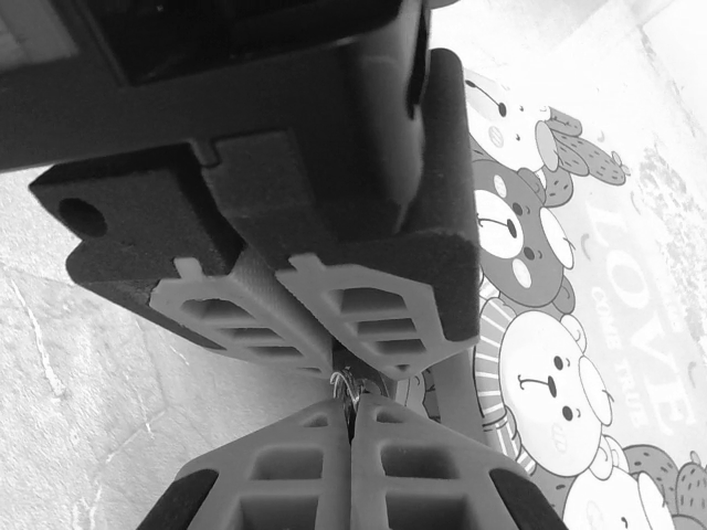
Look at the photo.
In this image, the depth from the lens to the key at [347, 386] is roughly 9 cm.
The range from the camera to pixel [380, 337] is 7 cm.
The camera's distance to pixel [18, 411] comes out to 13 cm.
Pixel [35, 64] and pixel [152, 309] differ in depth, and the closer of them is pixel [35, 64].
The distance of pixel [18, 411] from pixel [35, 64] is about 14 cm.
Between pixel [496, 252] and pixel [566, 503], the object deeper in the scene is pixel [496, 252].
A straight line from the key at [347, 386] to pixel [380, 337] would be 3 cm long.
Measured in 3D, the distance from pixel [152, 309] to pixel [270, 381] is 10 cm.
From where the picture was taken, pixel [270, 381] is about 16 cm away.
